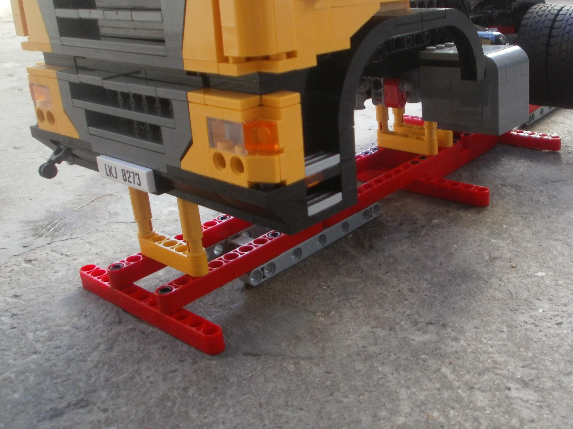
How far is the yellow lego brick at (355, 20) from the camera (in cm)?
20.6
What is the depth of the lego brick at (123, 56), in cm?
22.3
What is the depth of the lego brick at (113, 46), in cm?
22.2
